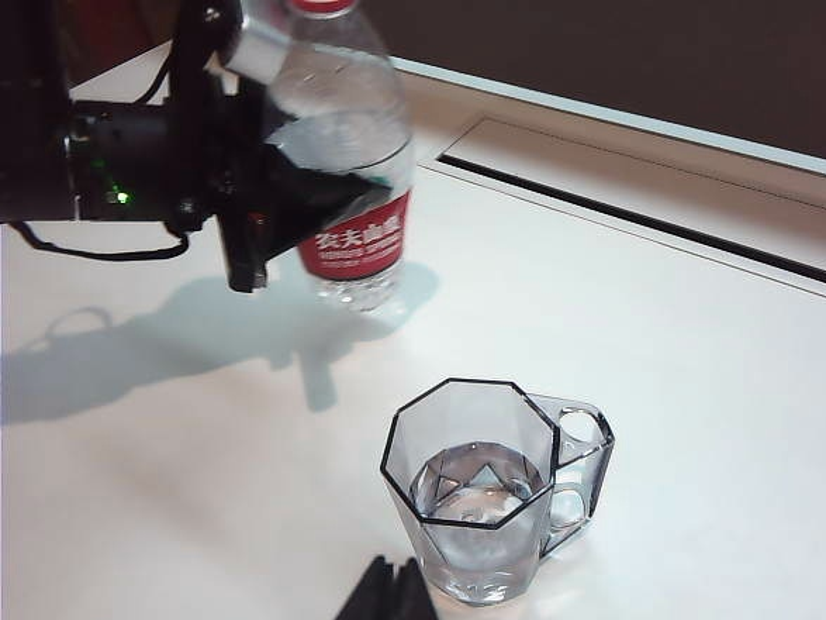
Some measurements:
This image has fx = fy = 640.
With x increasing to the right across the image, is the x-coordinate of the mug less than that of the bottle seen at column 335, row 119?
No
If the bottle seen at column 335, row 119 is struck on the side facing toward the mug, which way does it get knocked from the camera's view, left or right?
Left
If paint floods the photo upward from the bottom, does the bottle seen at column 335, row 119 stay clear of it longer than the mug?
Yes
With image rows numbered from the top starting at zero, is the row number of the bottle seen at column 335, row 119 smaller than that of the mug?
Yes
